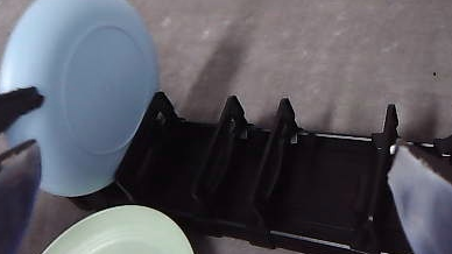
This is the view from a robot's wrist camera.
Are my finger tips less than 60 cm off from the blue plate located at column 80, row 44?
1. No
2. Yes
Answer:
2
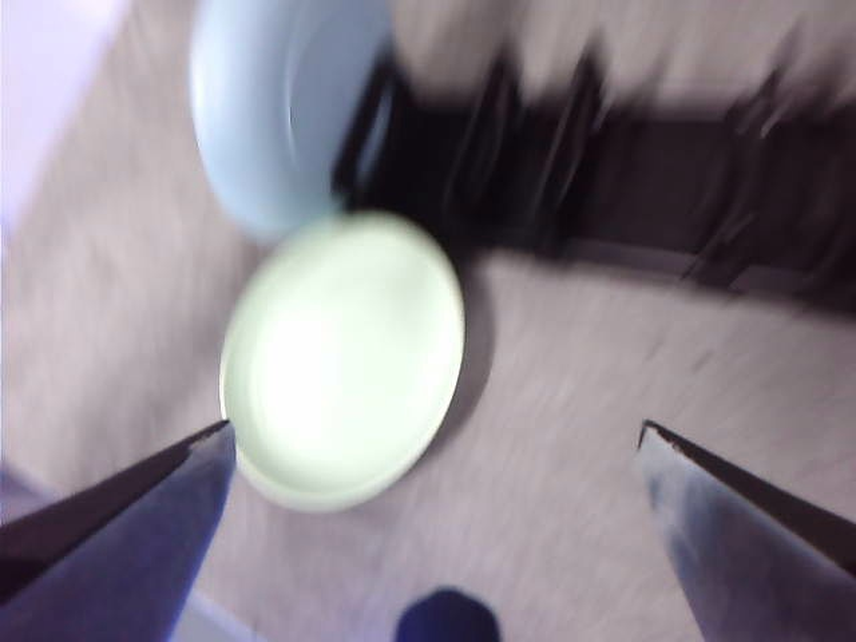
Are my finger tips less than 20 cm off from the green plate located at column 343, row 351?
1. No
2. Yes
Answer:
1
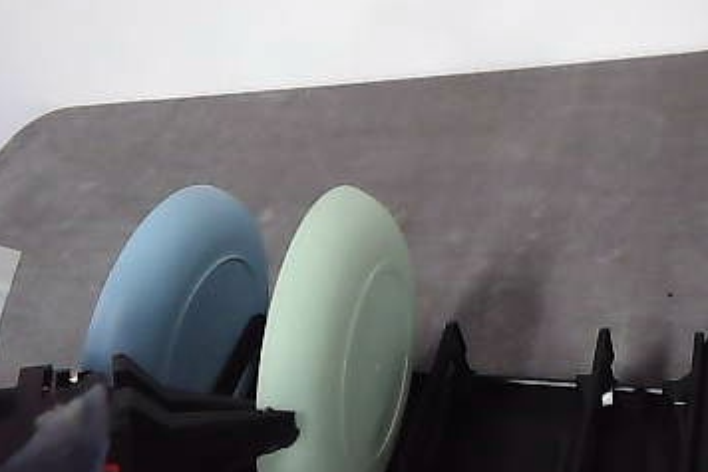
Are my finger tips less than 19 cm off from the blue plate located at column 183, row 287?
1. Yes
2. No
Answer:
2
